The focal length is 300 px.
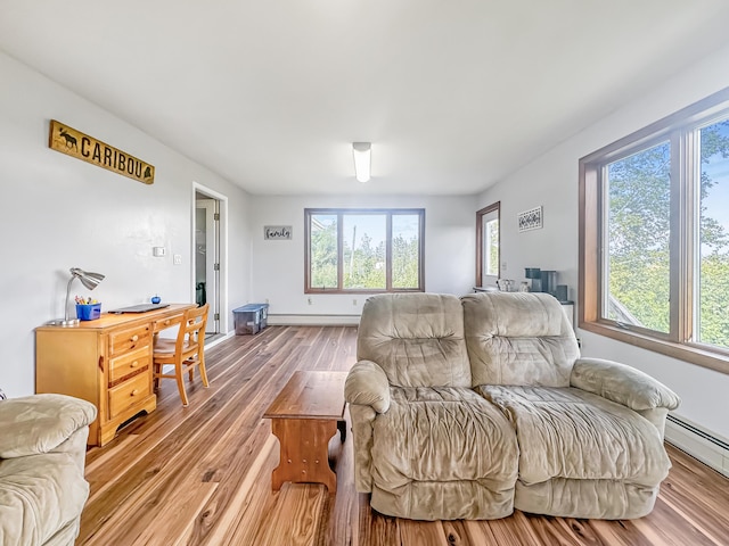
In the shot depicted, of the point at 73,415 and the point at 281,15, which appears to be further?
the point at 281,15

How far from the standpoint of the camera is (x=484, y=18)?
1592 mm

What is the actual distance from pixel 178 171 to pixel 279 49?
241cm

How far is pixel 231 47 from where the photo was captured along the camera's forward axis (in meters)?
1.80

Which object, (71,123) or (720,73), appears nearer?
(720,73)

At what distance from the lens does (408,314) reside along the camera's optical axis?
82.1 inches

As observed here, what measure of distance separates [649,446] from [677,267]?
1.40 meters

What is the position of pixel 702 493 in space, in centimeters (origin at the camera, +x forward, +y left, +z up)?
(161, -180, -118)

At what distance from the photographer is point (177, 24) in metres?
1.63

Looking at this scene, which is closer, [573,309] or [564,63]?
[564,63]

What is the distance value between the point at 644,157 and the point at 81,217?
14.7ft

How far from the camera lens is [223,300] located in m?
4.73

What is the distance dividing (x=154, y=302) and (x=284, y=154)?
2.12m

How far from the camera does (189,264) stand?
3752 mm

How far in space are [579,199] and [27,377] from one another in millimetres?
4640

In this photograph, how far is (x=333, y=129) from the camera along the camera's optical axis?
2.89 m

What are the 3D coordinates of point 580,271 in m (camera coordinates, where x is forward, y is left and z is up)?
(2.92, -2.09, 0.02)

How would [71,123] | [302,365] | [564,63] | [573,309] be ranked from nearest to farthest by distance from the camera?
[564,63] < [71,123] < [573,309] < [302,365]

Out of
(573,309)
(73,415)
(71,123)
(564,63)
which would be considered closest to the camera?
(73,415)

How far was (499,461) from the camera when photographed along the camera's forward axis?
136cm

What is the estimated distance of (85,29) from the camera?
1.66 m

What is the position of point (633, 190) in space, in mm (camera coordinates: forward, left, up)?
(2521, -2250, 690)

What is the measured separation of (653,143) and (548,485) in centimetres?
257
